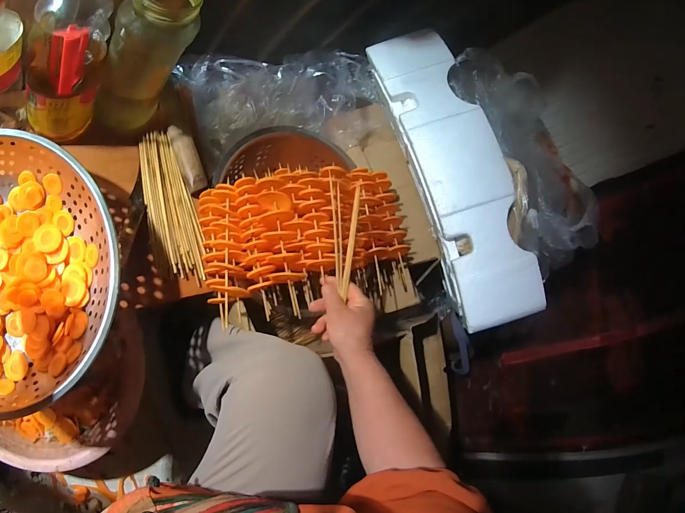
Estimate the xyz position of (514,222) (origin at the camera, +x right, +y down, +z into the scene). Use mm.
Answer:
(312, -62, 557)

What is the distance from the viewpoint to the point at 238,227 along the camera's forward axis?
1.606 ft

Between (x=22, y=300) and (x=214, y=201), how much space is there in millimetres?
318

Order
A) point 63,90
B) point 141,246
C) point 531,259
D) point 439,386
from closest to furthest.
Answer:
point 63,90, point 141,246, point 531,259, point 439,386

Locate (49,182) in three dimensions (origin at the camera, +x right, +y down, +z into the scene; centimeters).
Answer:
(-37.0, -10.3, 31.3)

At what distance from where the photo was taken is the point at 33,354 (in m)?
0.277

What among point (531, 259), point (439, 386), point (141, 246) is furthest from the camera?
point (439, 386)

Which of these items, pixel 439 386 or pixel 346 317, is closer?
pixel 346 317

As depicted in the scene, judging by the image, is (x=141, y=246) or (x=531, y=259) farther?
(x=531, y=259)

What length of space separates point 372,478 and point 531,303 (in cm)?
40.5

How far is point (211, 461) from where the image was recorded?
34.6cm

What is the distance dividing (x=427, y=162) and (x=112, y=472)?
88.2cm

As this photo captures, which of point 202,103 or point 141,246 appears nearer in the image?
point 141,246

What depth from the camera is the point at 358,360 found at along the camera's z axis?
0.417 meters

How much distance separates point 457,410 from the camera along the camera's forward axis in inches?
51.63

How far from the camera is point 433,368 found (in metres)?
0.849

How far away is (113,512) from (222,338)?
348 mm

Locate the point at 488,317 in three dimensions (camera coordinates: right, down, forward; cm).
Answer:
(26.1, 10.2, 55.6)

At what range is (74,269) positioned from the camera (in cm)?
33.5

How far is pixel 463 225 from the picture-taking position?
56.4cm

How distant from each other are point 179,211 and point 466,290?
0.489m

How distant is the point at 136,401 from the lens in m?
0.454

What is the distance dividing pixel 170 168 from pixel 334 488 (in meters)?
0.550
